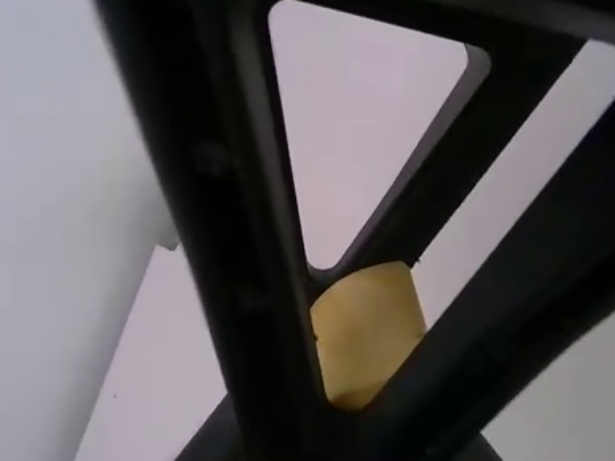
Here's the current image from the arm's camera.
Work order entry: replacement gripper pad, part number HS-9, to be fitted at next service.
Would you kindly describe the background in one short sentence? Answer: The background is a plain, pale surface with a slightly pinkish-grey tint.
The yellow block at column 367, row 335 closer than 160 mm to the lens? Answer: Yes.
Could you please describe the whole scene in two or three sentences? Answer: Dark, angular bars with open gaps between them fill much of the close-up view, and a small yellow piece sits where two of them meet. Behind them is a plain, pale greyish-pink background. A smooth, whitish shape runs along the left side.
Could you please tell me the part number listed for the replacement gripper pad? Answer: Part number HS-9
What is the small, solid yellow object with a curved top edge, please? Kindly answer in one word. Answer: Block
